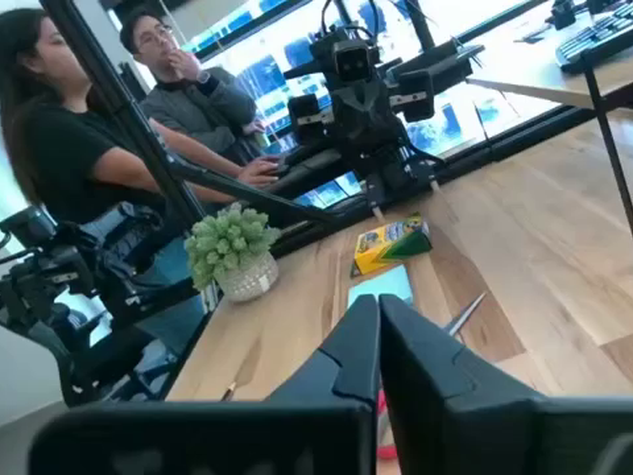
Question: Looking at this photo, what's the depth of point 40,319?
(a) 39 cm (b) 74 cm
Answer: b

Question: depth of point 491,128
(a) 79 cm (b) 46 cm (c) 134 cm
Answer: a

Question: Which one is farther, camera-wise: point 393,395 or point 3,433?
(a) point 3,433 (b) point 393,395
Answer: a

Question: distance camera point 199,21
(a) 533 cm (b) 336 cm (c) 847 cm
Answer: b

Question: how far away is point 344,46 from the camera in this shot
(a) 7 cm (b) 27 cm (c) 13 cm (d) 55 cm
Answer: d

Question: camera to point 248,388 distance pls
(a) 12 cm (b) 46 cm (c) 24 cm
Answer: b

